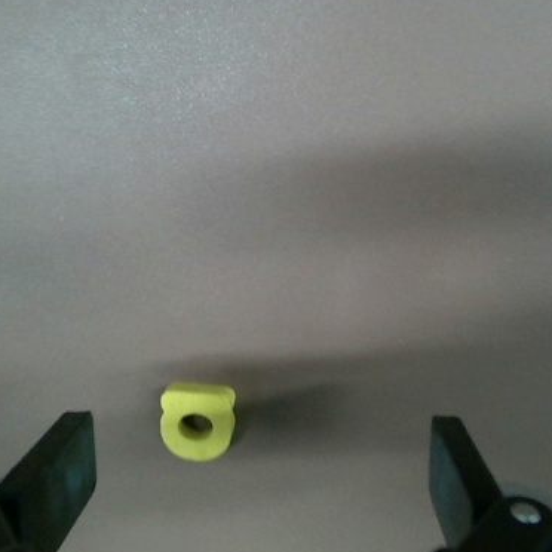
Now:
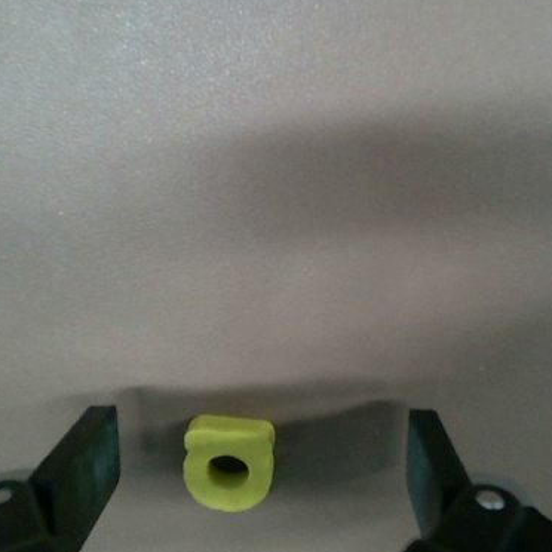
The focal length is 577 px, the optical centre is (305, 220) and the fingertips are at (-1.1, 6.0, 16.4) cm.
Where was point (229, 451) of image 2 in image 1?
[197, 411]
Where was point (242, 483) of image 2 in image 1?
[208, 436]
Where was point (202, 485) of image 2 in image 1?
[175, 438]
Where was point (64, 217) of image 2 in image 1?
[64, 221]
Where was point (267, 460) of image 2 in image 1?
[228, 418]
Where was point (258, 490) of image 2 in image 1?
[221, 442]
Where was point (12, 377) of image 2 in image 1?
[24, 352]
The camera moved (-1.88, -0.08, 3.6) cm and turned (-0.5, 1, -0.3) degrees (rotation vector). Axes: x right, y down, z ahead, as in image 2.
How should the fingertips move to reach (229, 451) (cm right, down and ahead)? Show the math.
In image 1: (197, 411)
Lens distortion: small
Corrected for the turn = (197, 411) rotated by (0.5, -1, 0.3) degrees = (186, 405)
Disparity in y = 405 - 451 = -46 px
Pixels from centre = 405 - 220 = 185 px
Depth = (focal length * move down - pixels from centre * move ahead) / disparity = (577 * (-0.08) - 185 * 3.6) / (-46) = (-46.16 - 666) / (-46) = -712.16 / (-46) = 15.5 cm
Right of the camera = (x - centre x) * depth / focal length = (229 - 305) * 15.5 / 577 = -2.0 cm
Down from the camera = (y - centre y) * depth / focal length = (451 - 220) * 15.5 / 577 = 6.2 cm
Offset = (right, down, depth) - fingertips = (-2.0, 6.2, 15.5) - (-1.1, 6.0, 16.4) = (-0.9, 0.2, -0.9) cm
Would the fingertips close on that exact spot? yes
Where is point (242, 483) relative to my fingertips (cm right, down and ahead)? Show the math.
In image 1: (208, 436)
Lens distortion: small
Corrected for the turn = (208, 436) rotated by (0.5, -1, 0.3) degrees = (197, 430)
Disparity in y = 430 - 483 = -53 px
Pixels from centre = 430 - 220 = 210 px
Depth = (focal length * move down - pixels from centre * move ahead) / disparity = (577 * (-0.08) - 210 * 3.6) / (-53) = (-46.16 - 756) / (-53) = -802.16 / (-53) = 15.1 cm
Right of the camera = (x - centre x) * depth / focal length = (242 - 305) * 15.1 / 577 = -1.6 cm
Down from the camera = (y - centre y) * depth / focal length = (483 - 220) * 15.1 / 577 = 6.9 cm
Offset = (right, down, depth) - fingertips = (-1.6, 6.9, 15.1) - (-1.1, 6.0, 16.4) = (-0.5, 0.9, -1.3) cm
Would the fingertips close on that exact spot? yes
